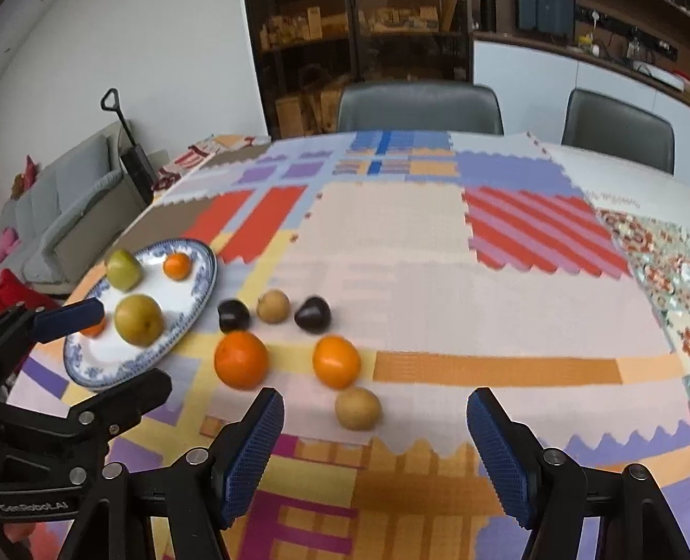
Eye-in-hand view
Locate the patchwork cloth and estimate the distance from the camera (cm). 397,238, 33 centimeters
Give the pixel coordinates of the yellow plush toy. no yellow plush toy visible
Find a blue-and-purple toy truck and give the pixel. not in this picture
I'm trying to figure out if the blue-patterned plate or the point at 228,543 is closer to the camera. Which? the point at 228,543
